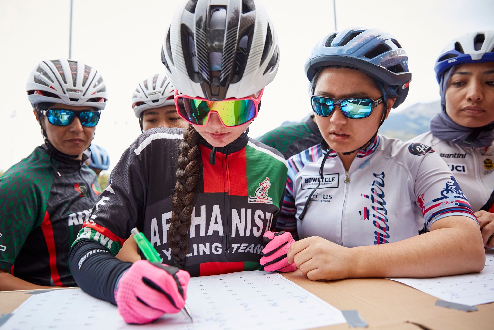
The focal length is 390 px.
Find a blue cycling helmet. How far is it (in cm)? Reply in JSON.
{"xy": [364, 57], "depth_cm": 80.1}
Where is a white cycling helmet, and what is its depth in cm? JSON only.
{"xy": [66, 84], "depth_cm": 101.2}
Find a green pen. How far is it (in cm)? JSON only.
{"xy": [152, 257], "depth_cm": 54.5}
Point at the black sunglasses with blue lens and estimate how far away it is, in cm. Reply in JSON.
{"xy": [345, 106], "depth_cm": 79.8}
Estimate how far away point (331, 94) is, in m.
0.817
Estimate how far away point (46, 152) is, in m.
0.994
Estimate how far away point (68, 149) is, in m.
1.010
